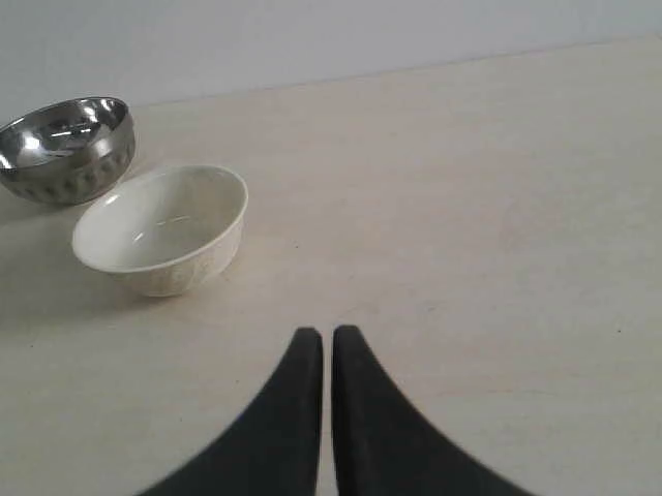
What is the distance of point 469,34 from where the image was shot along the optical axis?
61.6cm

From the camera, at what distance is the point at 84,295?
0.40 m

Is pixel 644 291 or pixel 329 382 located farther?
pixel 644 291

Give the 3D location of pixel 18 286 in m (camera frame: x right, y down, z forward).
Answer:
(-0.250, 0.048, 0.413)

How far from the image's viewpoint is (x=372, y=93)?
60.8 centimetres

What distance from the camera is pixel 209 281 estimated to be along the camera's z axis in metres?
0.39

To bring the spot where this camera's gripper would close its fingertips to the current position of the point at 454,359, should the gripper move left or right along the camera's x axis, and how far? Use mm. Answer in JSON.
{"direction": "right", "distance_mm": 75}

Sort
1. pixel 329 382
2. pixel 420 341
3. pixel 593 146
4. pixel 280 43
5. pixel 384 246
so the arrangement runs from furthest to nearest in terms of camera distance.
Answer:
1. pixel 280 43
2. pixel 593 146
3. pixel 384 246
4. pixel 420 341
5. pixel 329 382

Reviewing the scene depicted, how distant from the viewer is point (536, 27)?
612 millimetres

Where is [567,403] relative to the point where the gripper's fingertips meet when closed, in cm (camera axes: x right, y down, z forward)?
(12.7, 6.2, 15.5)

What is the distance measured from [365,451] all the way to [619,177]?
1.403 feet

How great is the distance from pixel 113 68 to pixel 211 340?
1.450 feet

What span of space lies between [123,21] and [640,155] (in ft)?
1.83

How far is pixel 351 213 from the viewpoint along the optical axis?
43.0 centimetres

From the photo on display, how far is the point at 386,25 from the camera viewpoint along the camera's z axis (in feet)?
1.99

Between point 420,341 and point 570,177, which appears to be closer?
point 420,341

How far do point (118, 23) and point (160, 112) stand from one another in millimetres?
109

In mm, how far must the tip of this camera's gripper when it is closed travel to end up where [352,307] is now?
230

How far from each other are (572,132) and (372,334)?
29.7 centimetres

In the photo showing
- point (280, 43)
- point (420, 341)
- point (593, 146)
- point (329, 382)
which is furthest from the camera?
point (280, 43)

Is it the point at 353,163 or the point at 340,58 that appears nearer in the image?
the point at 353,163

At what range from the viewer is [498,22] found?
0.61 meters

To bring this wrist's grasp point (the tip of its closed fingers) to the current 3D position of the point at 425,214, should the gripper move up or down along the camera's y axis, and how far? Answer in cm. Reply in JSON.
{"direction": "up", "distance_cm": 4.2}

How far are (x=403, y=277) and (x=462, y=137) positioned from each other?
0.20m

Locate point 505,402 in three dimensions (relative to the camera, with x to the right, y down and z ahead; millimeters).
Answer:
(96, 96, 280)

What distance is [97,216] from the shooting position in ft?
1.27

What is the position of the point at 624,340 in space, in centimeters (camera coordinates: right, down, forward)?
(17.2, 6.6, 30.1)
